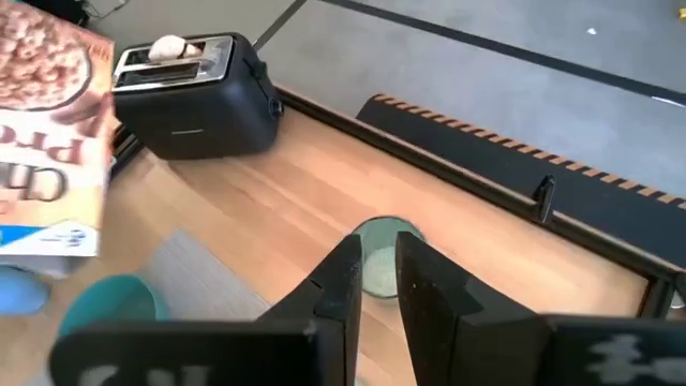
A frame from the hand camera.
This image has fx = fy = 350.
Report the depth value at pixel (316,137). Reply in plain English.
It's about 65 centimetres away.
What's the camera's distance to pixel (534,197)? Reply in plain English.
Depth: 52 centimetres.
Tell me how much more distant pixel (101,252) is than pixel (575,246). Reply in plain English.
Just about 13 centimetres.
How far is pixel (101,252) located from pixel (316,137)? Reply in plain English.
Roughly 44 centimetres.
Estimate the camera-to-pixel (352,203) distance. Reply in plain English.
Looks like 58 centimetres.
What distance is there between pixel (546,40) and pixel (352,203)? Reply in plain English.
Looks like 174 centimetres.
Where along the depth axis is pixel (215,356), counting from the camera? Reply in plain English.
4 centimetres from the camera.
